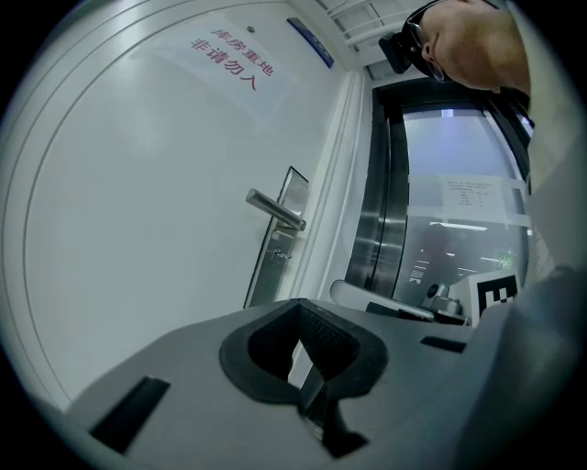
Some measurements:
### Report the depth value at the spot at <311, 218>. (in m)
Around 0.332 metres.

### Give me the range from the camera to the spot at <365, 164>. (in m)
Roughly 0.554 metres.

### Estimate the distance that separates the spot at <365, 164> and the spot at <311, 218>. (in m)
It comes to 0.455 metres.

